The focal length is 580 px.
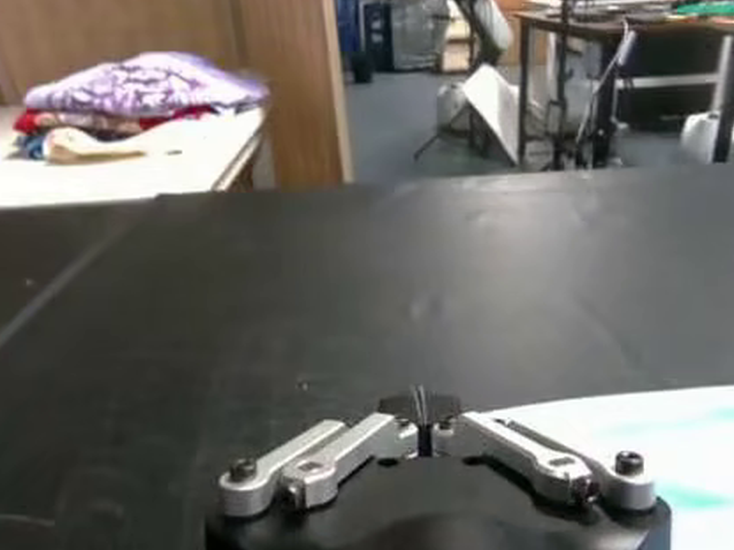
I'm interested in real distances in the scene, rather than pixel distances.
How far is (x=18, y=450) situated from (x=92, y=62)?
1.11 meters

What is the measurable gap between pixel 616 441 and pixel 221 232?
327mm

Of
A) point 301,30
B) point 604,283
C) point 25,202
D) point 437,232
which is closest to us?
point 604,283

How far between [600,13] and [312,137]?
73.86 inches

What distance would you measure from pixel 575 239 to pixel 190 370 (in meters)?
0.27

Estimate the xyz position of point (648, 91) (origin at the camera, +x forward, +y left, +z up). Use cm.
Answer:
(346.9, -173.7, 113.3)

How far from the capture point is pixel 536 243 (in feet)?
1.31

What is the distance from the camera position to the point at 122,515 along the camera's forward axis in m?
0.22

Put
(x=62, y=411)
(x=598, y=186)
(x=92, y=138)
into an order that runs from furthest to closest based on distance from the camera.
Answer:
(x=92, y=138) > (x=598, y=186) > (x=62, y=411)

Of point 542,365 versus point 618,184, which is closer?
point 542,365

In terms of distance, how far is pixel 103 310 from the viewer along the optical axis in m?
0.36

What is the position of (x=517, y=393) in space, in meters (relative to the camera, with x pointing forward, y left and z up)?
(0.265, -0.069, -0.054)

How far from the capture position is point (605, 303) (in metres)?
0.33

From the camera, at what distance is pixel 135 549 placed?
0.679 ft

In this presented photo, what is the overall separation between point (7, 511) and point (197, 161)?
19.70 inches

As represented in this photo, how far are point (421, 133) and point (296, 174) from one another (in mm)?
2765

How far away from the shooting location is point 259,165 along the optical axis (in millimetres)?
1079

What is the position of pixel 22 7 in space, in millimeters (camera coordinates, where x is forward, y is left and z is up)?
(1104, 643, 499)

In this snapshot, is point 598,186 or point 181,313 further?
point 598,186

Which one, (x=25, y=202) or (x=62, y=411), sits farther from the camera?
(x=25, y=202)

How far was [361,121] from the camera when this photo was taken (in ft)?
13.44

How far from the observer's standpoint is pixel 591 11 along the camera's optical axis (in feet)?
7.85

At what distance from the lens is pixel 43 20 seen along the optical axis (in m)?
1.12
